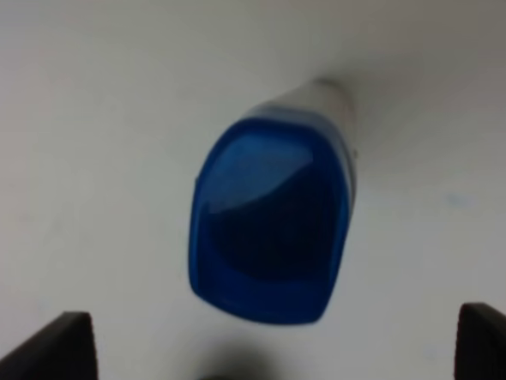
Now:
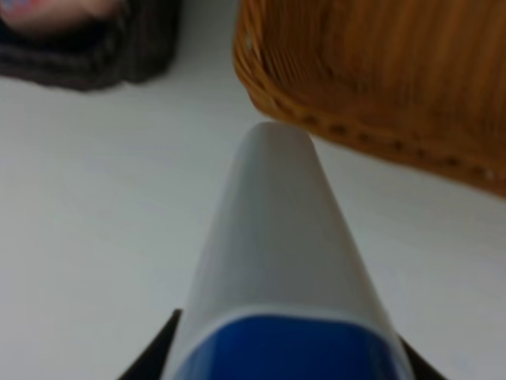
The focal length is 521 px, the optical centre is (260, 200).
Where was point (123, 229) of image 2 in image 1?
[43, 127]
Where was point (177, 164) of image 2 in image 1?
[89, 34]
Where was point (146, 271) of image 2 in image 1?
[82, 172]
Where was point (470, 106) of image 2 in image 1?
out of view
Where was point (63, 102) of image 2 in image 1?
out of view
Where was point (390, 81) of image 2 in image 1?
out of view
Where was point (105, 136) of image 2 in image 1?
out of view
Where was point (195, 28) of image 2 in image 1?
out of view
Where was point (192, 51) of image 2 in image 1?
out of view
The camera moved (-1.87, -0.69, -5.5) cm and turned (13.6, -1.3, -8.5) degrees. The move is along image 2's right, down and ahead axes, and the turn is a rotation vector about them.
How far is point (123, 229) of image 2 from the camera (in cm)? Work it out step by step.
Same point in image 1: (43, 127)
Lens distortion: small
With the camera's turn undone = (43, 127) rotated by (-13.6, 1.3, 8.5) degrees = (63, 221)
Disparity in x = 63 - 123 = -60 px
Pixels from centre = 63 - 260 = -197 px
Depth = (focal length * move right - pixels from centre * move ahead) / disparity = (521 * (-1.87) - (-197) * (-5.5)) / (-60) = (-974.27 - 1083.5) / (-60) = -2057.77 / (-60) = 34.3 cm
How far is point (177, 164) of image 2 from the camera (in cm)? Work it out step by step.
Same point in image 1: (89, 34)
Lens distortion: small
With the camera's turn undone = (89, 34) rotated by (-13.6, 1.3, 8.5) degrees = (126, 142)
Disparity in x = 126 - 177 = -51 px
Pixels from centre = 126 - 260 = -134 px
Depth = (focal length * move right - pixels from centre * move ahead) / disparity = (521 * (-1.87) - (-134) * (-5.5)) / (-51) = (-974.27 - 737) / (-51) = -1711.27 / (-51) = 33.6 cm
